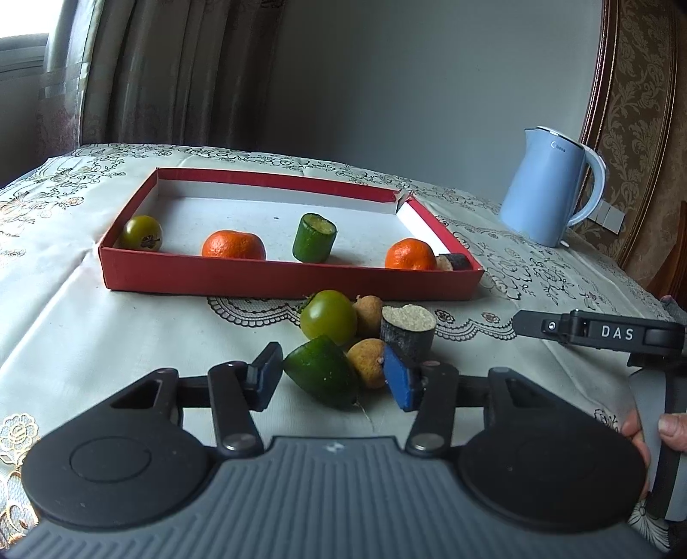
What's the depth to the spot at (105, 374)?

I'd estimate 131 millimetres.

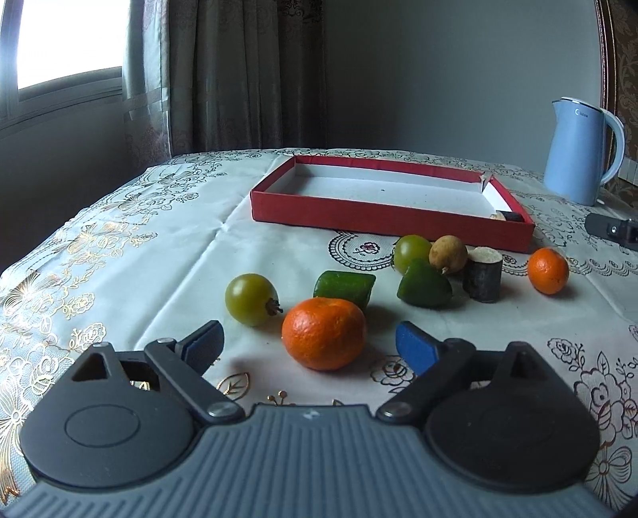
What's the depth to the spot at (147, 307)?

I'd estimate 197 millimetres.

